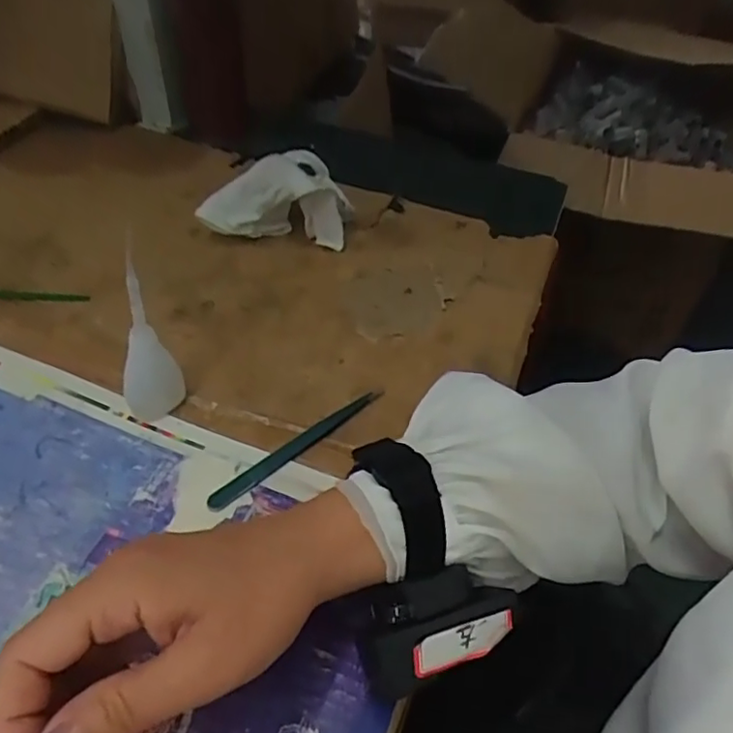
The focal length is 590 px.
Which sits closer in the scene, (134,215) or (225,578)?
(225,578)

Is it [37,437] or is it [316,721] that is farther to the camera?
[37,437]

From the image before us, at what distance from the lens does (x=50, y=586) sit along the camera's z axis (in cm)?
29.3

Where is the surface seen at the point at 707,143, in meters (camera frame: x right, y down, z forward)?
(0.883, -0.577, 1.537)

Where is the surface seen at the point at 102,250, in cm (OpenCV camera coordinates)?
(-20.2, -8.9, 45.6)

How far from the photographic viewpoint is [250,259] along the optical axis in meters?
0.475

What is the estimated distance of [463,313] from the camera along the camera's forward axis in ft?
1.467

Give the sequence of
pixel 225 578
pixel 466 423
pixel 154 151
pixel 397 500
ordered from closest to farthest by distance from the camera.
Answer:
pixel 225 578 < pixel 397 500 < pixel 466 423 < pixel 154 151

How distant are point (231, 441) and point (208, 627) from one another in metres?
0.162

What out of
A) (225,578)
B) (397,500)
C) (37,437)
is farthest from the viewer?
(37,437)

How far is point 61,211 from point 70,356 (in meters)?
0.166

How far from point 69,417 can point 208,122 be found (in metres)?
0.424

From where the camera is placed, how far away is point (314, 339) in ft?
1.387

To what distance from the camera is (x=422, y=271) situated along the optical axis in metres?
0.484

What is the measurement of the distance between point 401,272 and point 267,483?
0.220 metres

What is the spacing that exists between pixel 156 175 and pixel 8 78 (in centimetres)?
20.2

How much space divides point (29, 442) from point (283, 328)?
17.5 centimetres

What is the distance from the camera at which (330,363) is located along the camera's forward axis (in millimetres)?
407

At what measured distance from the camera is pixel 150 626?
206 mm

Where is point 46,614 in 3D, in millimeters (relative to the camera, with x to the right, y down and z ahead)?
(-107, 83, 199)

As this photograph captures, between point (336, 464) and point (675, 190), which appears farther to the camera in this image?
point (675, 190)

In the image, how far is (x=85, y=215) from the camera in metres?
0.487

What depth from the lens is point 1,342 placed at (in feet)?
1.292
